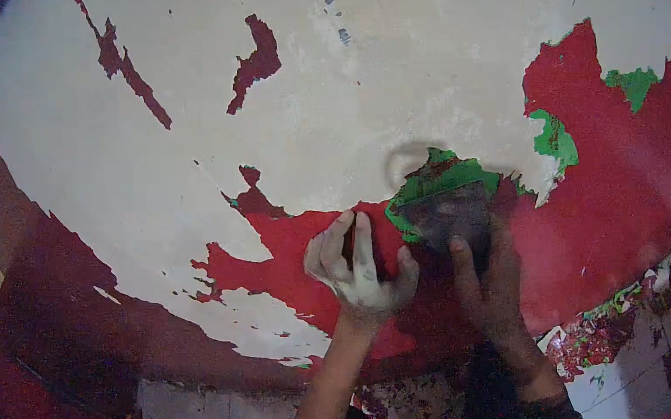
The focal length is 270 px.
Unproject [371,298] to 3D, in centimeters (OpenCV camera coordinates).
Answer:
(3.2, 8.1, 23.5)

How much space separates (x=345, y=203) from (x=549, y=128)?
189mm

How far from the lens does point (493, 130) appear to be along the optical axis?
6.79 inches

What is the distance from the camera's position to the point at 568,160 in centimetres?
18.1

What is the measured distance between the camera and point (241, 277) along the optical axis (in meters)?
0.301

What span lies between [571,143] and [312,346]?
0.512m

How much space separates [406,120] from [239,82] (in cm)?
11.4

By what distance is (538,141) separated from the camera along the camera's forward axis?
17.3 cm

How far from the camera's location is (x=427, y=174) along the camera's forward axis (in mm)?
203

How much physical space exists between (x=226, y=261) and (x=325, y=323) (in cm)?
18.5

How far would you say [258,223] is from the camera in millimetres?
238

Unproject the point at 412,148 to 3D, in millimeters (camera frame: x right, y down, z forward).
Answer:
(56, -45, 188)

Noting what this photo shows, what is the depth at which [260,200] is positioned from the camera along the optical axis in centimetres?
22.0

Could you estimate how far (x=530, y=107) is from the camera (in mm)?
153

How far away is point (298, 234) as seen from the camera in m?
0.251

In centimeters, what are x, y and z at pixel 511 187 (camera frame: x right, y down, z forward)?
(16.0, -2.1, 20.8)
